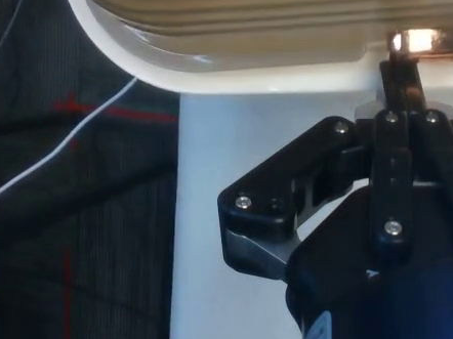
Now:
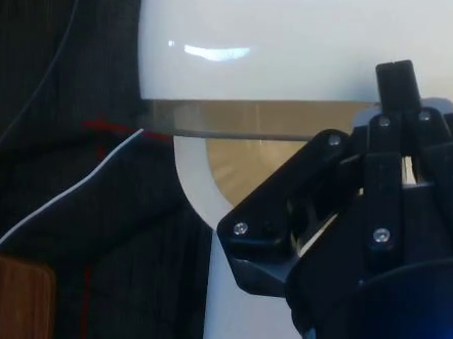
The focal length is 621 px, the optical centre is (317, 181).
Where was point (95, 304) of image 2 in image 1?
[76, 305]
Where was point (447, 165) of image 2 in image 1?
moved
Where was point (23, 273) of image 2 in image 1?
out of view
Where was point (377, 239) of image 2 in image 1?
moved
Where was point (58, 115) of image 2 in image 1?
[24, 98]
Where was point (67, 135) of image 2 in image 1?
[34, 120]
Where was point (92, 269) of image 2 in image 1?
[71, 267]
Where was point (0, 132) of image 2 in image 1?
out of view
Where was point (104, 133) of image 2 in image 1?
[74, 115]
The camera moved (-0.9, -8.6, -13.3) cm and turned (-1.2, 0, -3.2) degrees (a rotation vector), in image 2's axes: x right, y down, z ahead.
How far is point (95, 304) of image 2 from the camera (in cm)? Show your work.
Same point in image 1: (76, 305)
Lens distortion: small
With the camera's turn undone = (76, 305) rotated by (1.2, 0, 3.2) degrees = (71, 278)
Parallax in y = 278 - 304 = -26 px
Pixels from centre = 278 - 181 = 97 px
Depth = (focal length * move down - pixels from centre * move ahead) / parallax = (621 * (-8.6) - 97 * (-13.3)) / (-26) = (-5340.6 - (-1290.1)) / (-26) = -4050.5 / (-26) = 155.8 cm
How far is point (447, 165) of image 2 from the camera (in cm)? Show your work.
Same point in image 1: it moved, so can't triangulate
Estimated depth: about 16.1 cm
